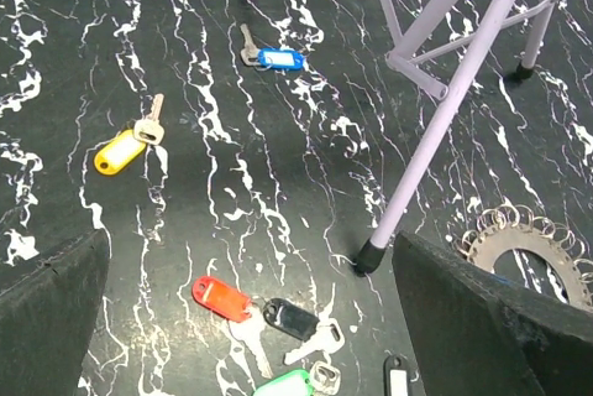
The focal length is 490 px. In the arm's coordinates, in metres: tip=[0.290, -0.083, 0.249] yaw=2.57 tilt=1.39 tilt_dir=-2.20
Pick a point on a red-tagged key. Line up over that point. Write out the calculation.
Red-tagged key: at (211, 293)
Spot straight below the gripper: (165, 359)
Gap right in the picture: about 0.030 m
Gap up in the picture: about 0.048 m
Picture right, in the arm's axes = (cos(yaw), sin(yaw)) = (cos(2.57), sin(2.57)) = (-0.841, 0.541)
Picture up, in the arm's axes = (-sin(yaw), cos(yaw)) = (-0.541, -0.841)
Move = gap right * picture right + gap up * picture up = 0.030 * (-0.841, 0.541) + 0.048 * (-0.541, -0.841) = (-0.051, -0.024) m
Target = tip + move = (0.290, -0.083) + (-0.051, -0.024) = (0.239, -0.107) m
Length of the move = sqrt((-0.051)^2 + (-0.024)^2) = 0.056 m
Already lined up (within 0.02 m)? 0.056 >= 0.02, so no
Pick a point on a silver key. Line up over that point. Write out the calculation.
Silver key: at (324, 376)
Spot straight below the gripper: (165, 359)
Gap right in the picture: about 0.120 m
Gap up in the picture: about -0.009 m
Picture right, in the arm's axes = (cos(yaw), sin(yaw)) = (cos(2.57), sin(2.57)) = (-0.841, 0.541)
Picture up, in the arm's axes = (-sin(yaw), cos(yaw)) = (-0.541, -0.841)
Move = gap right * picture right + gap up * picture up = 0.120 * (-0.841, 0.541) + (-0.009) * (-0.541, -0.841) = (-0.096, 0.072) m
Target = tip + move = (0.290, -0.083) + (-0.096, 0.072) = (0.194, -0.011) m
Length of the move = sqrt((-0.096)^2 + 0.072^2) = 0.120 m
Already lined up (within 0.02 m)? 0.120 >= 0.02, so no
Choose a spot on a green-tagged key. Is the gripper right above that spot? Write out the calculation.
Green-tagged key: at (288, 390)
Spot straight below the gripper: (165, 359)
Gap right in the picture: about 0.090 m
Gap up in the picture: about -0.018 m
Picture right, in the arm's axes = (cos(yaw), sin(yaw)) = (cos(2.57), sin(2.57)) = (-0.841, 0.541)
Picture up, in the arm's axes = (-sin(yaw), cos(yaw)) = (-0.541, -0.841)
Move = gap right * picture right + gap up * picture up = 0.090 * (-0.841, 0.541) + (-0.018) * (-0.541, -0.841) = (-0.066, 0.064) m
Target = tip + move = (0.290, -0.083) + (-0.066, 0.064) = (0.224, -0.019) m
Length of the move = sqrt((-0.066)^2 + 0.064^2) = 0.092 m
Lined up (within 0.02 m)? 0.092 >= 0.02, so no
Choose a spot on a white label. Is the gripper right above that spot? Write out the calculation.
White label: at (398, 378)
Spot straight below the gripper: (165, 359)
Gap right in the picture: about 0.182 m
Gap up in the picture: about -0.008 m
Picture right, in the arm's axes = (cos(yaw), sin(yaw)) = (cos(2.57), sin(2.57)) = (-0.841, 0.541)
Picture up, in the arm's axes = (-sin(yaw), cos(yaw)) = (-0.541, -0.841)
Move = gap right * picture right + gap up * picture up = 0.182 * (-0.841, 0.541) + (-0.008) * (-0.541, -0.841) = (-0.149, 0.105) m
Target = tip + move = (0.290, -0.083) + (-0.149, 0.105) = (0.141, 0.022) m
Length of the move = sqrt((-0.149)^2 + 0.105^2) = 0.182 m
Lined up (within 0.02 m)? 0.182 >= 0.02, so no
